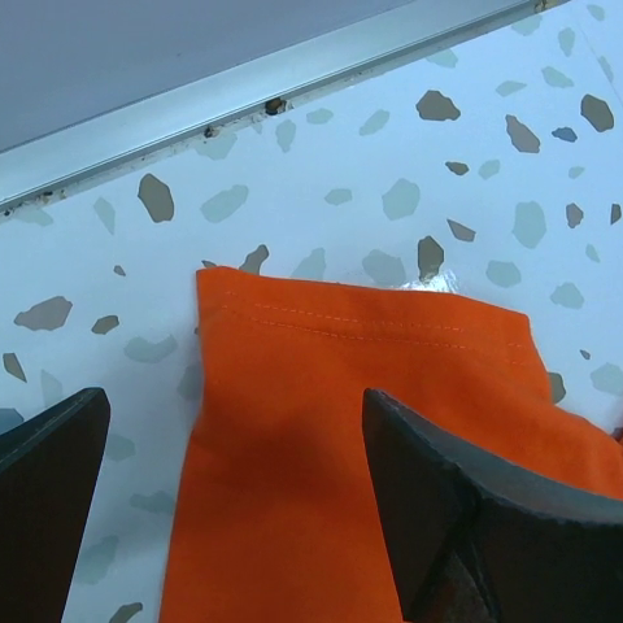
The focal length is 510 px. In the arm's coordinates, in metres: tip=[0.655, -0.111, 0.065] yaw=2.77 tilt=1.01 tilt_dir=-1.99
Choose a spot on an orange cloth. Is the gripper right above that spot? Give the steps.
Orange cloth: at (277, 537)
Going straight down, the gripper lands at: (229, 400)
Offset right in the picture ≈ 0.018 m
Offset up in the picture ≈ -0.050 m
Picture right, in the arm's axes = (cos(yaw), sin(yaw)) = (cos(2.77), sin(2.77)) = (-0.932, 0.363)
Picture up, in the arm's axes = (-sin(yaw), cos(yaw)) = (-0.363, -0.932)
Move = offset right × picture right + offset up × picture up = 0.018 × (-0.932, 0.363) + (-0.050) × (-0.363, -0.932) = (0.001, 0.053) m
Target = tip + move = (0.655, -0.111) + (0.001, 0.053) = (0.656, -0.058) m
Length of the move = √(0.001² + 0.053²) = 0.053 m
Lined up (within 0.02 m)? 0.053 ≥ 0.02, so no
